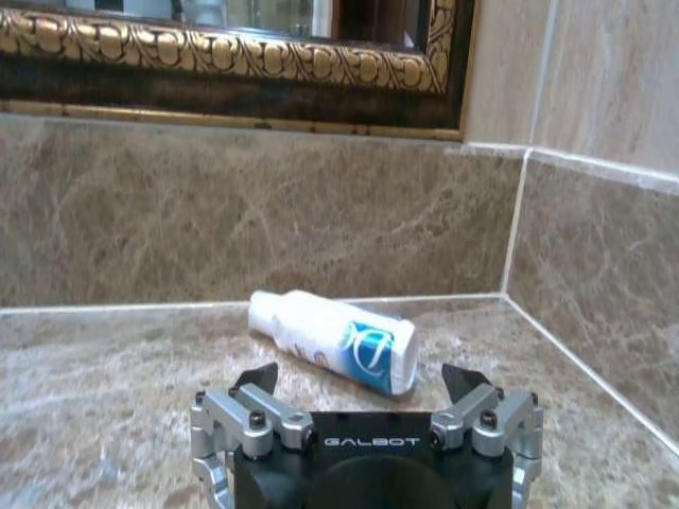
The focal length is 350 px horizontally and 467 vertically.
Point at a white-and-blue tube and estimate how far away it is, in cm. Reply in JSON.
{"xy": [333, 340], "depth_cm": 24.1}
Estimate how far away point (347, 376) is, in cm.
24.8
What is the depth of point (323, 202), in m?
0.324
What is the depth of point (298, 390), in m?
0.244
